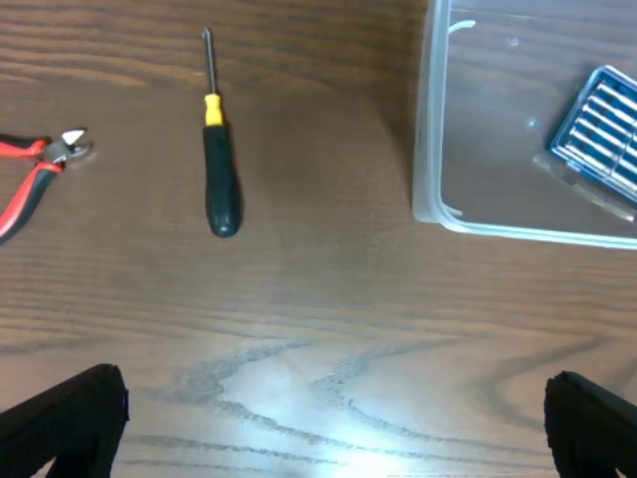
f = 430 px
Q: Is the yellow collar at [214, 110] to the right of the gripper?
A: no
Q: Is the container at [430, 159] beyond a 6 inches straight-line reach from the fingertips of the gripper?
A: yes
